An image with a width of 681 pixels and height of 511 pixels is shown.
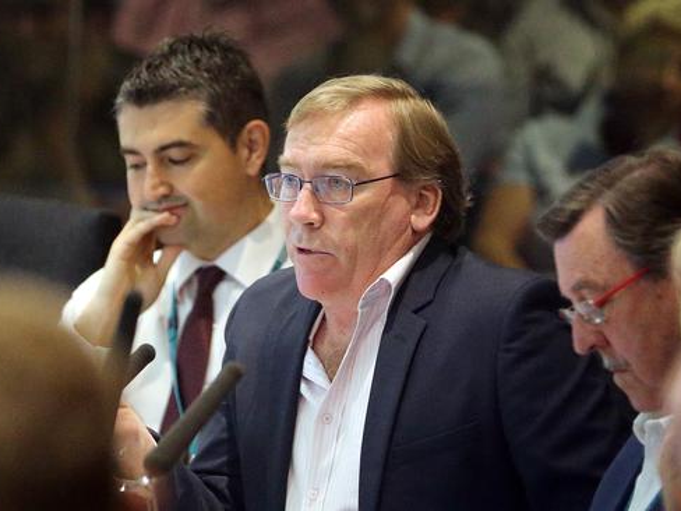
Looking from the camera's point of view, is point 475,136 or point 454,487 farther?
point 475,136

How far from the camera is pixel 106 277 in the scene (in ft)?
21.6

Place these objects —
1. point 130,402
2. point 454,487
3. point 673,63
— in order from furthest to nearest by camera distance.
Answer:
1. point 673,63
2. point 130,402
3. point 454,487

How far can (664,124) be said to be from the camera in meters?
10.7

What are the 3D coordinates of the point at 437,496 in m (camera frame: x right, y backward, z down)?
(0.16, -4.99, 0.40)

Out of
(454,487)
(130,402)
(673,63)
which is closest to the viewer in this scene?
(454,487)

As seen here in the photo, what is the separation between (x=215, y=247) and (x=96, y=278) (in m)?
0.34

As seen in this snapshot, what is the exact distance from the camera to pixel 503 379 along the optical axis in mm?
5014

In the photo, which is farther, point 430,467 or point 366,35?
point 366,35

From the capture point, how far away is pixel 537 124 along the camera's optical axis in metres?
10.9

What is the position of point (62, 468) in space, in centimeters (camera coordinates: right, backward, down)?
(-18, -195, 14)

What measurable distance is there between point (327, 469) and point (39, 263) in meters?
2.14

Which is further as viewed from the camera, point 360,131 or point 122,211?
point 122,211

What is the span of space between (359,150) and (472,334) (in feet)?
1.38

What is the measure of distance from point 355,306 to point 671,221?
0.92m

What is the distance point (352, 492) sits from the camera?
16.5 ft

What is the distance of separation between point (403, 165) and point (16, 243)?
214 cm

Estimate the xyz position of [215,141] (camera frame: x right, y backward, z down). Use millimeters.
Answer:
(-274, -6655, -250)

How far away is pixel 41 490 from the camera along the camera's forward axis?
194cm

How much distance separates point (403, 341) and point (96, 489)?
319cm

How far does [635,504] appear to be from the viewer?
450 cm

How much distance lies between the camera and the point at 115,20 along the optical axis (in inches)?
456

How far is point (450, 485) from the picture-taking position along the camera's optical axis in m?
4.99
